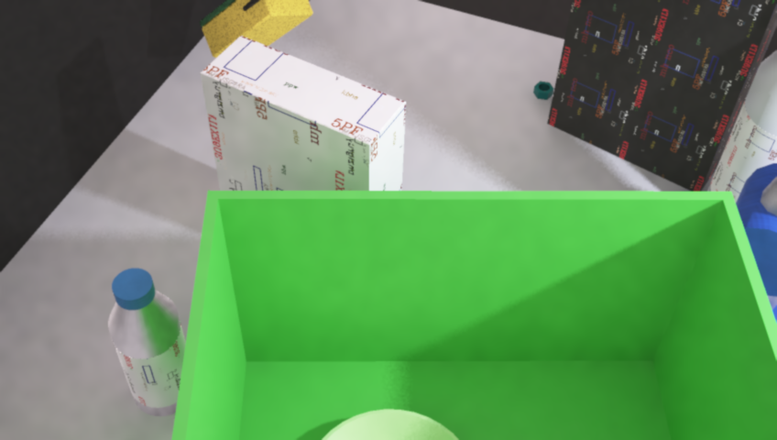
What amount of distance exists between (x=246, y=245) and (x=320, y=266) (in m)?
0.06

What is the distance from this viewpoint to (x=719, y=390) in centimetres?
68.8

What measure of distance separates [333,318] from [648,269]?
259 millimetres

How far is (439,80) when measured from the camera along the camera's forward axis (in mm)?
1092

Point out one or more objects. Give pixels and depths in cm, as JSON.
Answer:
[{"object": "bottle", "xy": [147, 341], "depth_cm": 72.1}]

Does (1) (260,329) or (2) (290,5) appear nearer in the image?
(1) (260,329)

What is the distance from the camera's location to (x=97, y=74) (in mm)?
949

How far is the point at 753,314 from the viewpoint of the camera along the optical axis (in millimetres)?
628

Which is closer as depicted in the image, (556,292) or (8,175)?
(556,292)

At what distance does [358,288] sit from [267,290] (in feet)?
0.24

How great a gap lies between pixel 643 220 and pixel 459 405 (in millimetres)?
235

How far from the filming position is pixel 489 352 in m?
0.83

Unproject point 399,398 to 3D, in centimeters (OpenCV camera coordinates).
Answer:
(1.0, 15.4, 81.6)

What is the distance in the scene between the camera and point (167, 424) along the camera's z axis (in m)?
0.80

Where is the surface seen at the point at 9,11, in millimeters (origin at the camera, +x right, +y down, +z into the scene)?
(-321, -177, 798)

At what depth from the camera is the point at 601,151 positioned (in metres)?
1.02

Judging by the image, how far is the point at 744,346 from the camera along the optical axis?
64.3 cm

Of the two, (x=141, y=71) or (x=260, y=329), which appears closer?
(x=260, y=329)
